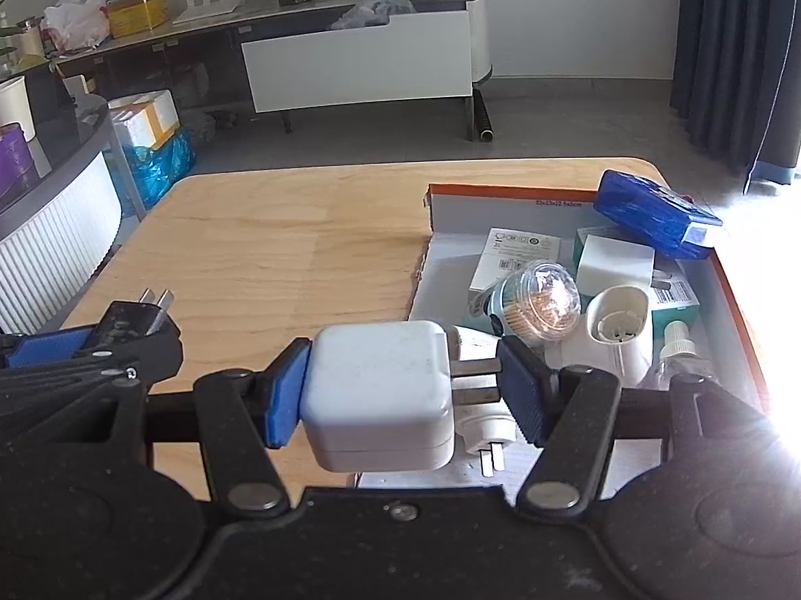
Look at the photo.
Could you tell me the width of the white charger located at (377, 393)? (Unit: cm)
It's about 3.3 centimeters across.
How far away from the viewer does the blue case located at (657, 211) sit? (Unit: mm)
About 305 millimeters.
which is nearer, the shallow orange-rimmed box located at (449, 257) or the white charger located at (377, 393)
the white charger
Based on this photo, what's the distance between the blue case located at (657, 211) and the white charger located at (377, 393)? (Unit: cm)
Roughly 26.7 centimeters.
